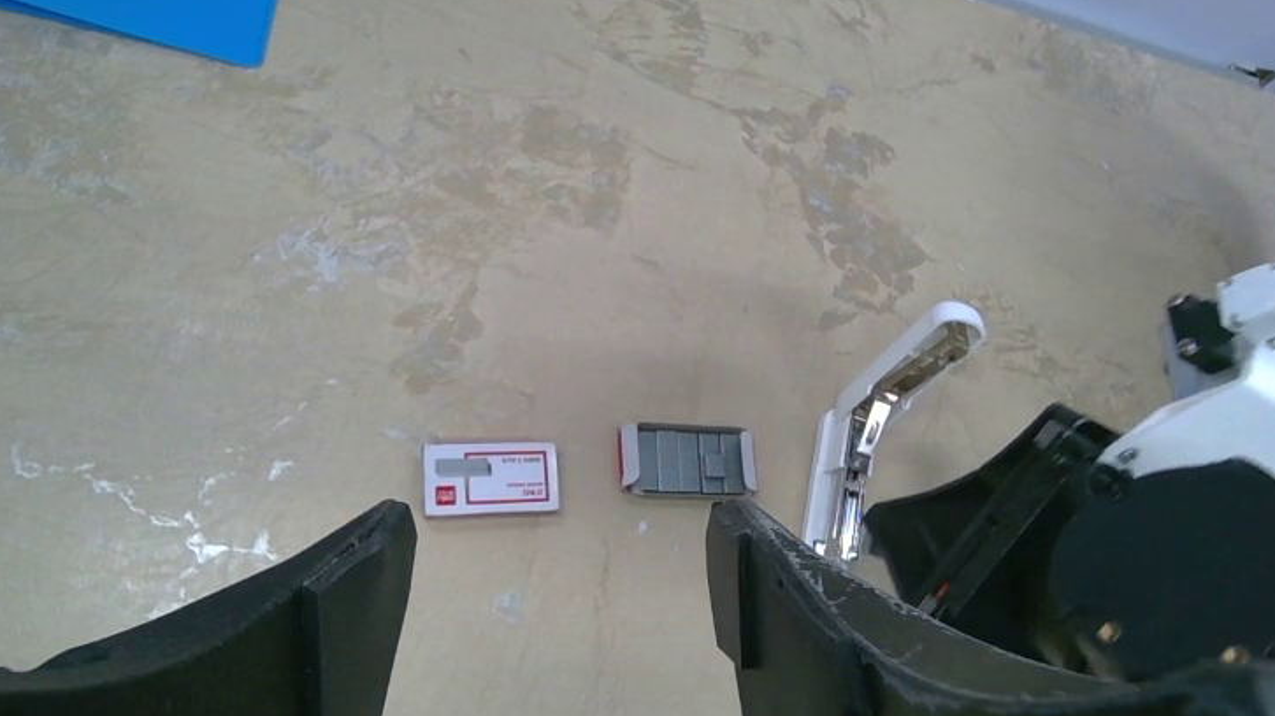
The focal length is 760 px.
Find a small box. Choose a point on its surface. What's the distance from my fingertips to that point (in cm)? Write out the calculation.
Where the fingertips would meet: at (570, 517), depth ≈ 14.8 cm
Small box: at (492, 478), depth ≈ 38.7 cm
Forward = object depth - fingertip depth = 38.7 - 14.8 = 23.9 cm
Right of the fingertips ≈ -5.2 cm
Down from the fingertips ≈ 2.0 cm
Straight-line distance = √(forward² + right² + down²) = √(23.9² + (-5.2)² + 2.0²) = 24.5 cm
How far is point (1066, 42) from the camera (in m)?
0.665
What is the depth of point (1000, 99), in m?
0.615
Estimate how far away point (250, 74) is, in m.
0.430
